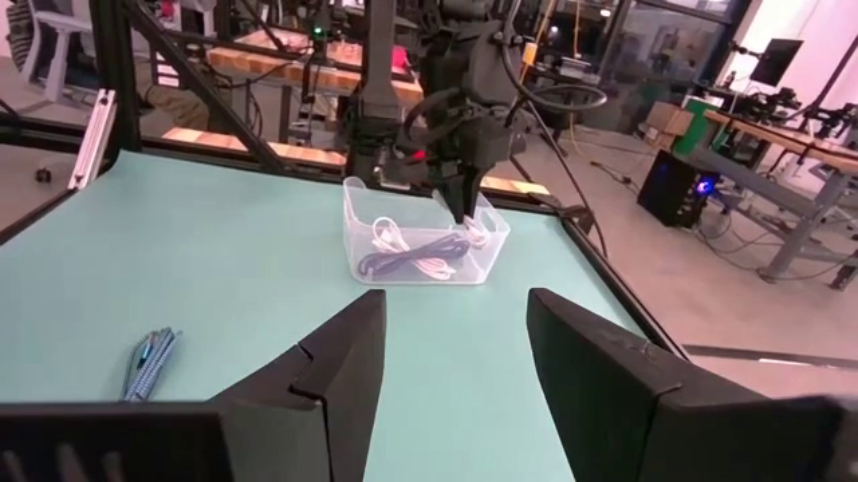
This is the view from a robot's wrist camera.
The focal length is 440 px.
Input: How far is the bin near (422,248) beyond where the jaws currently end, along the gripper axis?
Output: ~0.373 meters
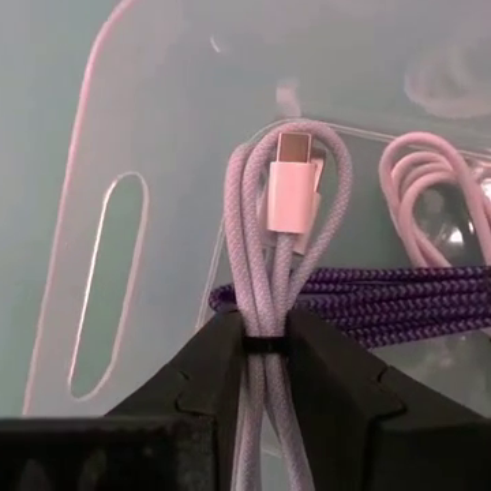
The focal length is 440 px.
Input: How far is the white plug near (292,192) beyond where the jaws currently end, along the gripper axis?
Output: ~0.011 meters
